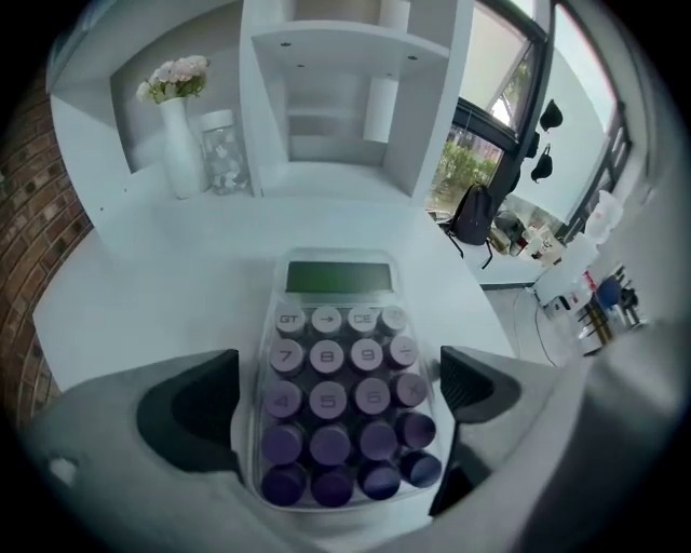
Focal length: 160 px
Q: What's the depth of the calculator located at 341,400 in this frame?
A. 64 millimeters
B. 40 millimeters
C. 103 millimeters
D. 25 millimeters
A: A
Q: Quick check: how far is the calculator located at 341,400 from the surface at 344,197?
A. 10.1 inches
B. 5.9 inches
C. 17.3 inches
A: A
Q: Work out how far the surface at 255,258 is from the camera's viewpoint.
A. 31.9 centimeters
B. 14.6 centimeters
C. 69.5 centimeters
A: B
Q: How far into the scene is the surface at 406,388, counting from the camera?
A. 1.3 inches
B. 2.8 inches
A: B
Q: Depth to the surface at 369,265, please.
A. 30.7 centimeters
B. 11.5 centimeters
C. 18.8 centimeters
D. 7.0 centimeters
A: B
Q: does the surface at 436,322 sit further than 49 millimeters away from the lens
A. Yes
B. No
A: A
